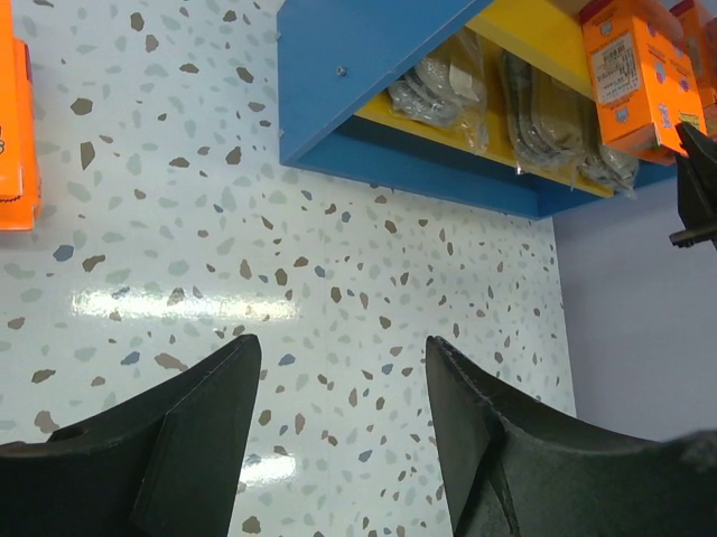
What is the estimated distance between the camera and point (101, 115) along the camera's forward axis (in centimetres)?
39.3

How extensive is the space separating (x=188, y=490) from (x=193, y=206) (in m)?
0.383

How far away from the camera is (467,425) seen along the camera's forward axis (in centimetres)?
9.5

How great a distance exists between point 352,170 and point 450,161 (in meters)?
0.191

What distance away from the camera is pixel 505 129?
0.520 m

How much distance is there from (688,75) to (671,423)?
0.538 m

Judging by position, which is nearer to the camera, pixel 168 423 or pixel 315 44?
pixel 168 423

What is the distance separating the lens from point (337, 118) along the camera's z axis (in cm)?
40.3

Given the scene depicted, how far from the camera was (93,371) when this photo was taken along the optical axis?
355 millimetres

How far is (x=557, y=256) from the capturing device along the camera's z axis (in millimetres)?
849

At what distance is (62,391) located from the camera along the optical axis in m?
0.341

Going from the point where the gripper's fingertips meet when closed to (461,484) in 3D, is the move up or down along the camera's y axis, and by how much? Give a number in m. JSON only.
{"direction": "down", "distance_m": 0.025}

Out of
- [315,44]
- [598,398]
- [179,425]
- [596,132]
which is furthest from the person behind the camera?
[598,398]

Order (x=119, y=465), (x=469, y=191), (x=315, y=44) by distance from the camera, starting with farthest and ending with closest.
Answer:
(x=469, y=191) > (x=315, y=44) > (x=119, y=465)

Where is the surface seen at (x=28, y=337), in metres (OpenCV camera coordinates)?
(-0.261, 0.051, 0.334)

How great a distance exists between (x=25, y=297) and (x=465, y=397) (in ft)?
1.236

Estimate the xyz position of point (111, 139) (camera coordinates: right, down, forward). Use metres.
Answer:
(-0.232, -0.121, 0.395)

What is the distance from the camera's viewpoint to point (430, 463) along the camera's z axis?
0.548 metres

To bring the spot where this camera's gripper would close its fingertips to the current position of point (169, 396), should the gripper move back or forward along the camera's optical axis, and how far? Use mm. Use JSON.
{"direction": "back", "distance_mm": 57}

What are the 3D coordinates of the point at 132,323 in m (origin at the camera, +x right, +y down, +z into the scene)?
(-0.204, 0.045, 0.379)

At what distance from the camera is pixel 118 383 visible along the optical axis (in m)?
0.364

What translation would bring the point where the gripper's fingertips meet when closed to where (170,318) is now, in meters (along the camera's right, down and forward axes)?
(-0.170, 0.018, 0.250)

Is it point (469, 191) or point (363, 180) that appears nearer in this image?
point (363, 180)

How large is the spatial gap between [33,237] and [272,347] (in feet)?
0.745

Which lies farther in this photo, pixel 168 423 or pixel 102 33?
pixel 102 33

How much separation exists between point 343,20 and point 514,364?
0.536m

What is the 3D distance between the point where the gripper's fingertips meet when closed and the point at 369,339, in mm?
383
